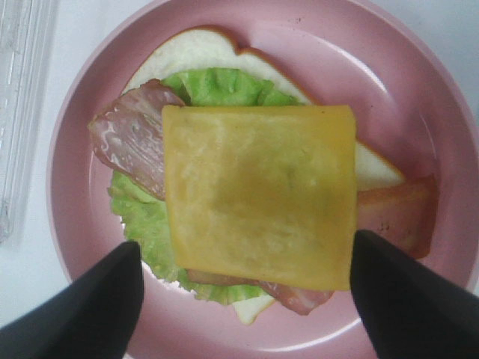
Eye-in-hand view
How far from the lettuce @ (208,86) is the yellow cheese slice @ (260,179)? ~4.9 cm
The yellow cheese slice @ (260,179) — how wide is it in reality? ~8.3 cm
